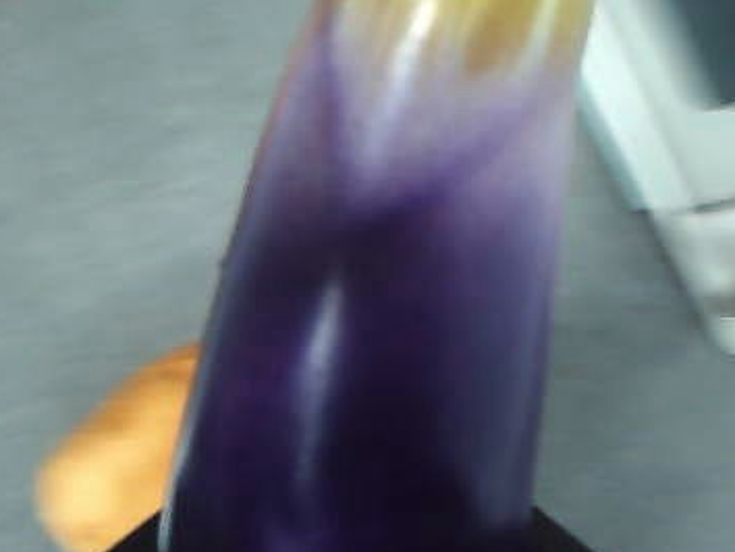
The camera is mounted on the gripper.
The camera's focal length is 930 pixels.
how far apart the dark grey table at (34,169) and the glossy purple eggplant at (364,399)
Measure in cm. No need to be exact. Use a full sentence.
The dark grey table at (34,169) and the glossy purple eggplant at (364,399) sit about 29 centimetres from each other.
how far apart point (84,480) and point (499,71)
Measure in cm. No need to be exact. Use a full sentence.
Point (84,480) and point (499,71) sit about 25 centimetres from each other.
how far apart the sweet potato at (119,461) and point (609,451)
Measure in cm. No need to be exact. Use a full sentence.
The sweet potato at (119,461) and point (609,451) sit about 21 centimetres from each other.
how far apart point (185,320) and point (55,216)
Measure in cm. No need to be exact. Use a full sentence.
Point (185,320) and point (55,216) sit about 6 centimetres from each other.
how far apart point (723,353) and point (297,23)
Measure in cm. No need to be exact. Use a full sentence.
Point (723,353) and point (297,23) sit about 24 centimetres from each other.
